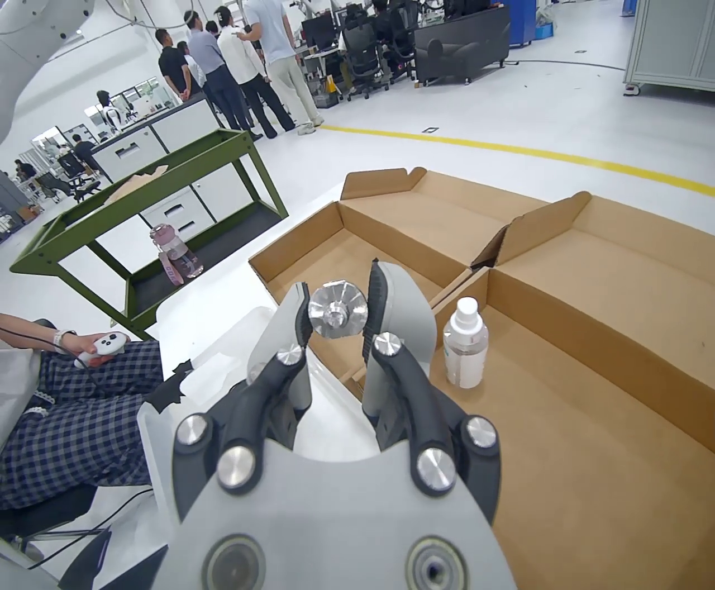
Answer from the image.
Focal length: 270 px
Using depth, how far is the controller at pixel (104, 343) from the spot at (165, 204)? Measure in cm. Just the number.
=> 149.4
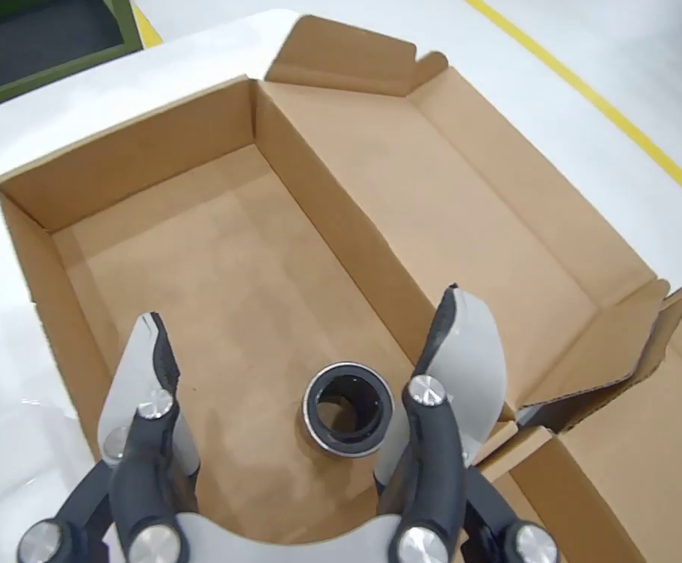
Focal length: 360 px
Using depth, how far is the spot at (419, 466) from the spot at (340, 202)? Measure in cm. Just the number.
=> 22.4
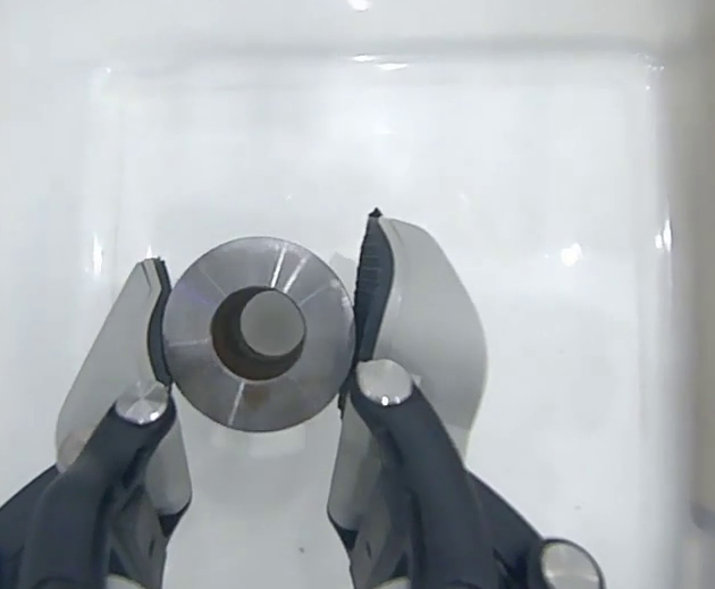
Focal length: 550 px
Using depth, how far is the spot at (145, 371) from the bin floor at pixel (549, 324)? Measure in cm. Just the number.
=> 11.6
